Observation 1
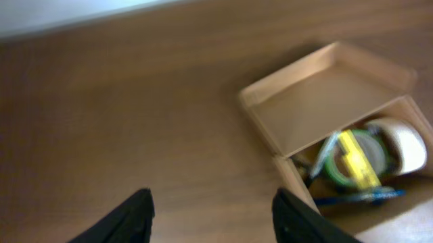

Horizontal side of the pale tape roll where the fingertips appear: left
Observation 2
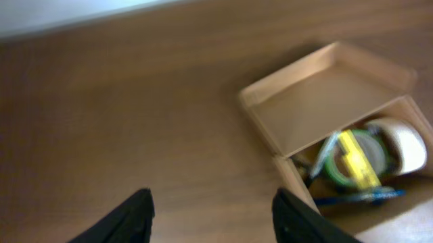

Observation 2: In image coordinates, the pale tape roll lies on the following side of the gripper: right.
